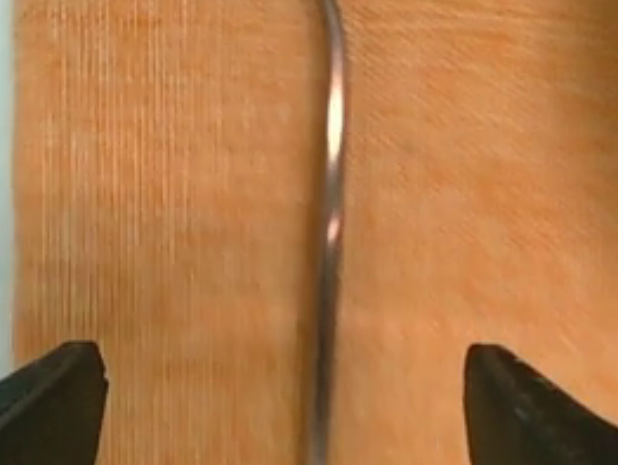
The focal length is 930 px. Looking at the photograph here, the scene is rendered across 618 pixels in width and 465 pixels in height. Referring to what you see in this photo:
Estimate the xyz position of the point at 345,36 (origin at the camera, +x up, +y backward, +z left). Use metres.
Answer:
(0.046, -0.221, -0.009)

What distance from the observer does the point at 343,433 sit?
222 mm

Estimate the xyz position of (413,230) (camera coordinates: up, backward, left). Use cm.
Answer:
(0.0, -22.1, -2.5)

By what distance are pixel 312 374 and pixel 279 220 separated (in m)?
0.038

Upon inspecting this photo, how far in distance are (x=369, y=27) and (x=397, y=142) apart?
0.028m

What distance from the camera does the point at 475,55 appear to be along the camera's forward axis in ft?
0.717

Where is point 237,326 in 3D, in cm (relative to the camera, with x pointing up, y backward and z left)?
(-2.3, -22.3, 1.7)

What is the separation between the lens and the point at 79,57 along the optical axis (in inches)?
8.64

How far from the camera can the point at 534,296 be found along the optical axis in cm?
21.8

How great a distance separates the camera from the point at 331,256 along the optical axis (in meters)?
0.221

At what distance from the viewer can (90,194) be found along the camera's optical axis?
8.66 inches

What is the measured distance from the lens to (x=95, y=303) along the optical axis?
221mm

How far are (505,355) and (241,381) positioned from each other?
4.01 inches

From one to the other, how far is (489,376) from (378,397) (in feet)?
0.310

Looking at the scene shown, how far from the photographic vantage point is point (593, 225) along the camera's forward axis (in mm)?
216

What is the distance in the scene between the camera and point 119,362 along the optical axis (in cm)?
22.1

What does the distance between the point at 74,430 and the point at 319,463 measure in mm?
100

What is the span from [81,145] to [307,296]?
64 mm
